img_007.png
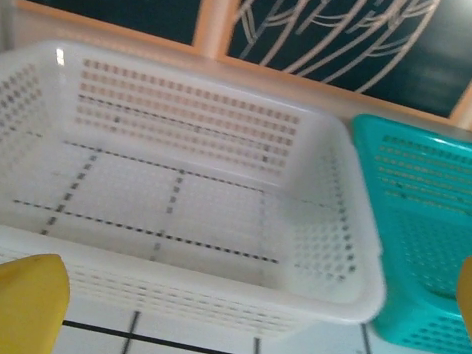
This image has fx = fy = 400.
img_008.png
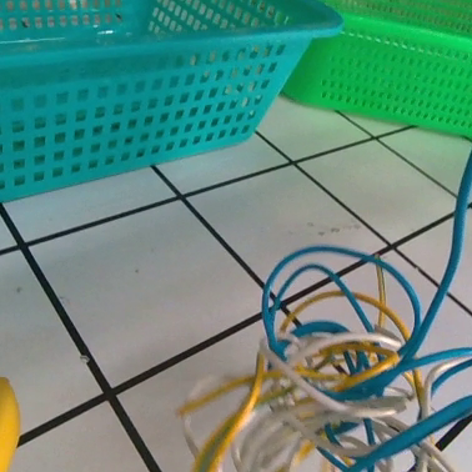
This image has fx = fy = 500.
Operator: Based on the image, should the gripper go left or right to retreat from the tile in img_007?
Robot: left
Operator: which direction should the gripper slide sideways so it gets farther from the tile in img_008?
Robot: right
